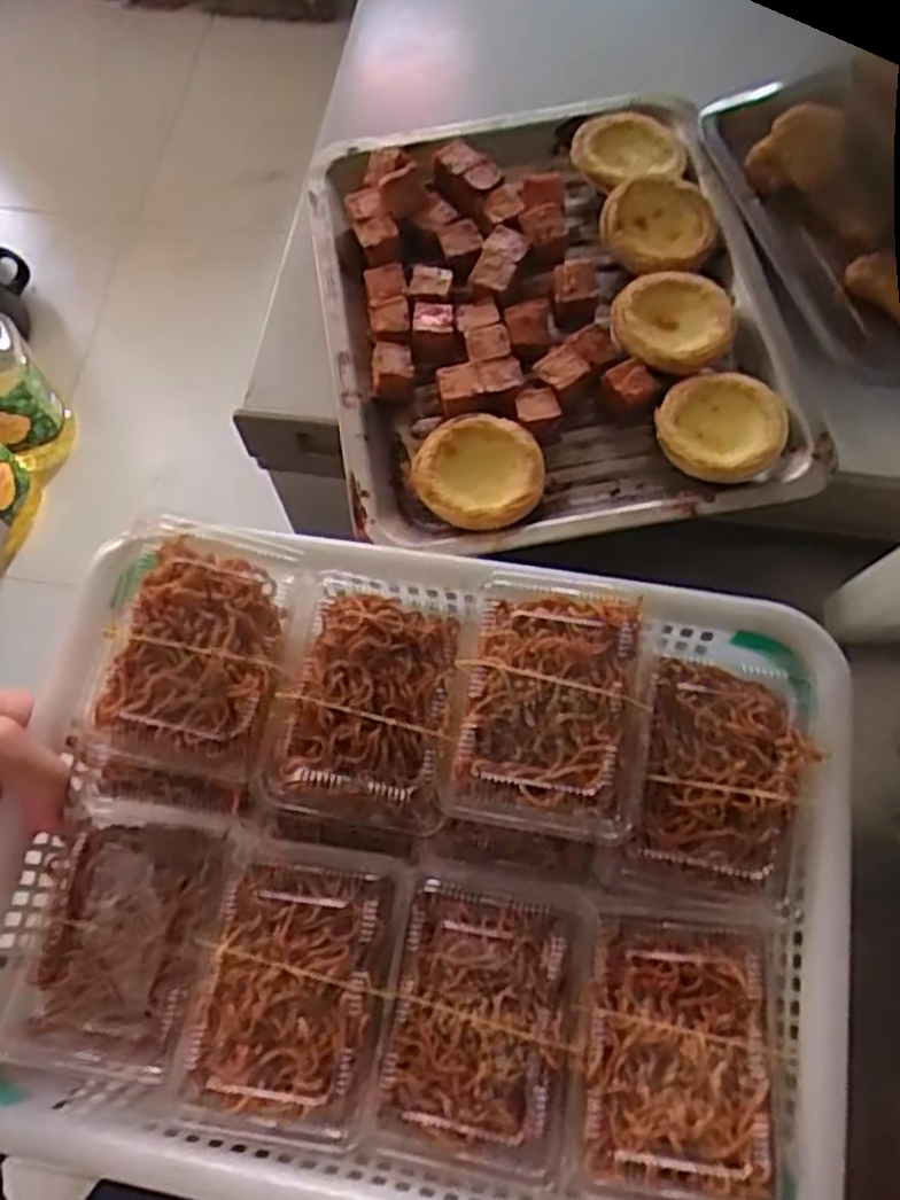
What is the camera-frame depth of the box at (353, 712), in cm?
41.0
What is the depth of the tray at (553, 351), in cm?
52.7
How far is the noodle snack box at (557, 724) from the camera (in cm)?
40.2
